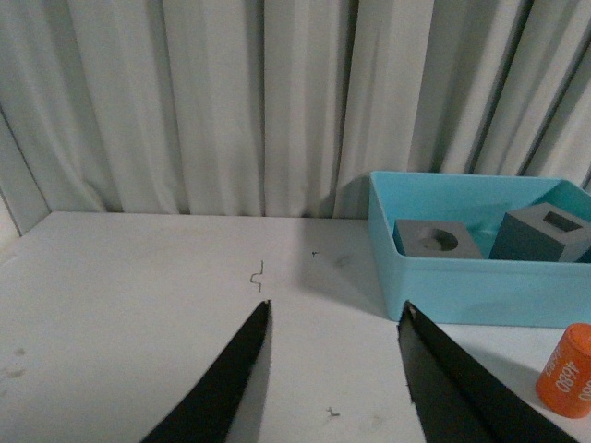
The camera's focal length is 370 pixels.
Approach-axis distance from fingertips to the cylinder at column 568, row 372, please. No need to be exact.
0.14 metres
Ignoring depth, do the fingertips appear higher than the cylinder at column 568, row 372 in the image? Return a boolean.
true
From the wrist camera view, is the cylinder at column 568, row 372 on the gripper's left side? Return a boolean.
false
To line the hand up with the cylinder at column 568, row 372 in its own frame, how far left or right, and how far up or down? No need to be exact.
0.24 metres right; 0.21 metres down
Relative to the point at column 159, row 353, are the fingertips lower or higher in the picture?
higher
